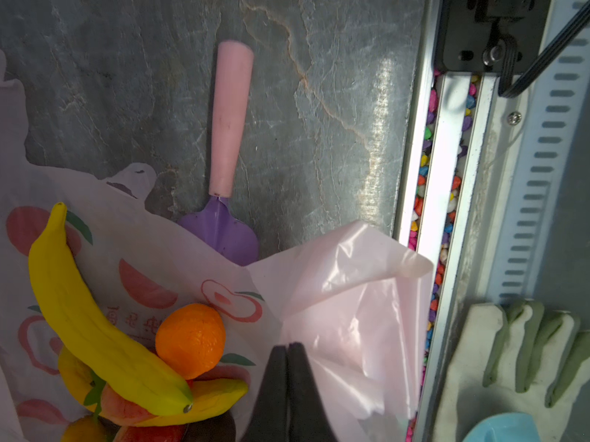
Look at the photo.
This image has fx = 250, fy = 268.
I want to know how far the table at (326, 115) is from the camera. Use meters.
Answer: 0.200 meters
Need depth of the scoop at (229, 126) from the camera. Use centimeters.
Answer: 17.4 centimeters
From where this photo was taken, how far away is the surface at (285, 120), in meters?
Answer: 0.200 meters
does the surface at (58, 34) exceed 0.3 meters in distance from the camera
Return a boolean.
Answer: false
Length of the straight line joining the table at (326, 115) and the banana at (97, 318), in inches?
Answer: 9.8 inches
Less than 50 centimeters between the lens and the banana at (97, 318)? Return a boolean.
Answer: true
